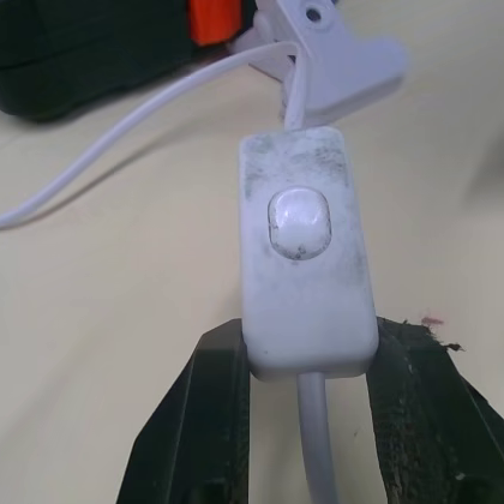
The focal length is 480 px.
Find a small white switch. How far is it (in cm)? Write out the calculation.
Pixel: (303, 252)
Edges: (269, 225), (329, 221)
Apparent span = sqrt((329 - 269)**2 + (225 - 221)**2) = 60 px
Real span ~ 1.1 cm
Distance from the camera = focal length * real span / apparent span = 480 * 1.1 / 60 = 8.8 cm
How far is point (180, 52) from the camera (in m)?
0.265
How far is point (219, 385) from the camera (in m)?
0.071
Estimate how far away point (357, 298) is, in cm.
8.2
